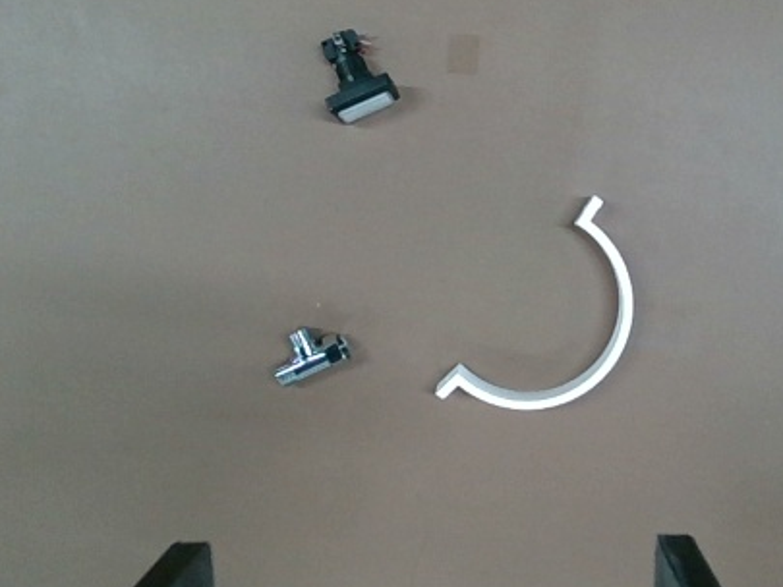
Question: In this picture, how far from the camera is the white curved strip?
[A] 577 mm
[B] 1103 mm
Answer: A

